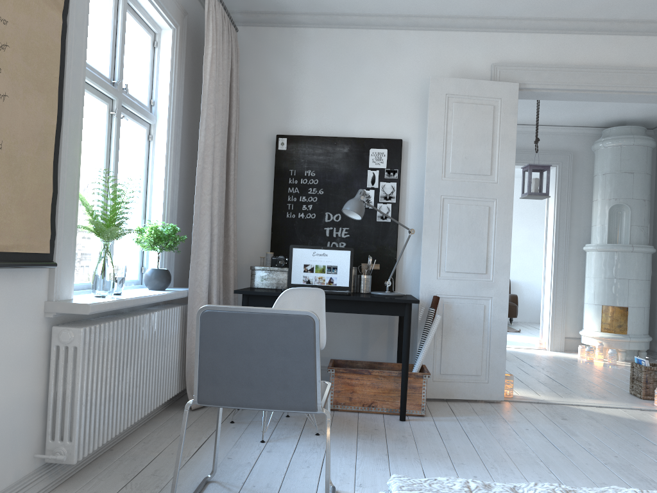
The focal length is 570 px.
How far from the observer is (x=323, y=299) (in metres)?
3.12

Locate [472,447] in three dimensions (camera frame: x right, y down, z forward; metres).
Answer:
(0.78, 1.03, 3.09)

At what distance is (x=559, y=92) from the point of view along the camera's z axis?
4244 millimetres

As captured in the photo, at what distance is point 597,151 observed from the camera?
688 cm

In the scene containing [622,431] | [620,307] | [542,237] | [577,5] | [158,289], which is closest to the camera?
[158,289]

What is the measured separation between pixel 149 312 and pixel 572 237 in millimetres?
5809

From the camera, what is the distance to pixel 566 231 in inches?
280

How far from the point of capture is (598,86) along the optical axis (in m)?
4.18

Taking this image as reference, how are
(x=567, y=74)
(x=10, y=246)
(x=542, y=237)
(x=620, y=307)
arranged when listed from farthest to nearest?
(x=542, y=237), (x=620, y=307), (x=567, y=74), (x=10, y=246)

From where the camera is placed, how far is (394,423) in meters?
3.48

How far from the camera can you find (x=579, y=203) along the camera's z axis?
282 inches

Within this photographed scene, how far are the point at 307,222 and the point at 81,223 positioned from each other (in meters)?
1.85

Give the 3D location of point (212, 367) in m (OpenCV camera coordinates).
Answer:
(-0.40, 0.38, 1.98)

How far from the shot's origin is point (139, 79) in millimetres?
3350

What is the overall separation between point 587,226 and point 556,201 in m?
0.51

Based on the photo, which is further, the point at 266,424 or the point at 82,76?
the point at 266,424

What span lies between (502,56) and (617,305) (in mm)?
3663

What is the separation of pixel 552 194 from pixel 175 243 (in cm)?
550

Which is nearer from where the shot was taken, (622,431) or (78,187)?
(78,187)

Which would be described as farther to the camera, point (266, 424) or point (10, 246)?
point (266, 424)

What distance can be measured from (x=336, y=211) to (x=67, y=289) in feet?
7.43

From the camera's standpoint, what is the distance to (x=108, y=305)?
2.39 meters

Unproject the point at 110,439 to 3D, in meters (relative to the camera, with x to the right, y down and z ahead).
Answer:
(-0.99, 0.82, 2.57)
